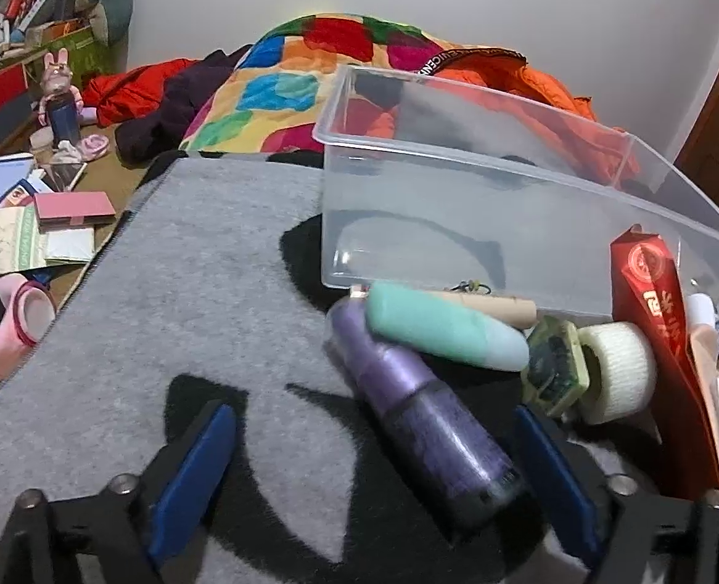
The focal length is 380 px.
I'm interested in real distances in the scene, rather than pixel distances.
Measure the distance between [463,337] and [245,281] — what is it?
0.098 metres

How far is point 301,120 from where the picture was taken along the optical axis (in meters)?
0.499

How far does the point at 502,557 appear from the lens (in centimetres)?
8.9

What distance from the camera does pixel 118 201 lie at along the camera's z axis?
599 mm

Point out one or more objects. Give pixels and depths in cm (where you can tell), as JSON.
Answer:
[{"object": "colourful quilt", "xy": [300, 85], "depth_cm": 57.6}, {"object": "grey mat", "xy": [189, 307], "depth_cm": 15.1}, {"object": "white roll", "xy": [621, 368], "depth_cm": 11.0}, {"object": "purple bottle", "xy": [423, 417], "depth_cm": 10.5}, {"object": "clear plastic box", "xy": [497, 214]}, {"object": "mint tube", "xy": [442, 331], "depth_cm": 12.3}]

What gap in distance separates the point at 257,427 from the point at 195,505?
0.042m

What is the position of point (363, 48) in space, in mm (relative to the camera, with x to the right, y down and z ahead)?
(4, -514, 681)

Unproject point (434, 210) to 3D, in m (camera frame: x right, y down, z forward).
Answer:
(0.029, -0.031, 0.141)

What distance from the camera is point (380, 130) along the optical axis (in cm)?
26.5

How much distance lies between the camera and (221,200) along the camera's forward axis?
0.209 meters

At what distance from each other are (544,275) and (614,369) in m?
0.063

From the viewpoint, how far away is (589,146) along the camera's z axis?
259mm

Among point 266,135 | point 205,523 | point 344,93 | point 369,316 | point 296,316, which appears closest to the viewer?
point 205,523

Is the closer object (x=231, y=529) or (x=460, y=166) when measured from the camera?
(x=231, y=529)

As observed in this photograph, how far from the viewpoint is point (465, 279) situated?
0.544ft

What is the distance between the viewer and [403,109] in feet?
0.830

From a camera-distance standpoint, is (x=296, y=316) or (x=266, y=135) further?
(x=266, y=135)

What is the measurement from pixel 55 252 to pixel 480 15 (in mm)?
1765
